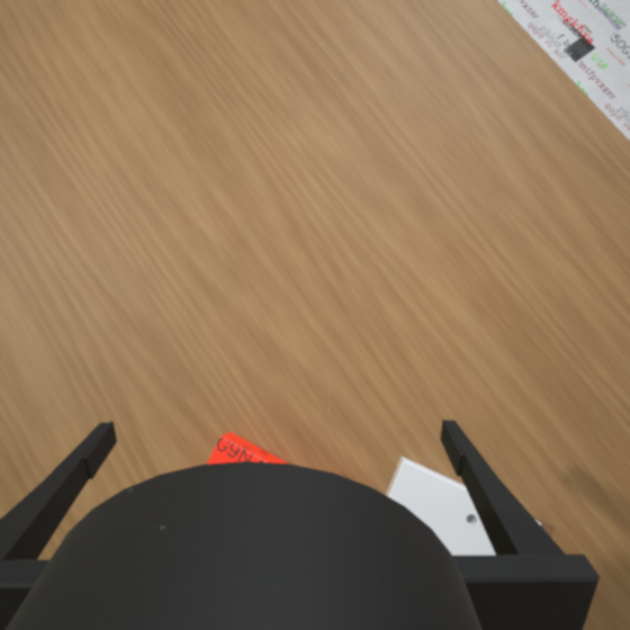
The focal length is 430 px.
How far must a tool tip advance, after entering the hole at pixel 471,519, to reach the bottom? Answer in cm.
0.4
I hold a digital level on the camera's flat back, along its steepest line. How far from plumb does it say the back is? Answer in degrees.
81
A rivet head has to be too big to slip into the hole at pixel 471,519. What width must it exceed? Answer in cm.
0.4
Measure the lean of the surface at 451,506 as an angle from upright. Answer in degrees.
90
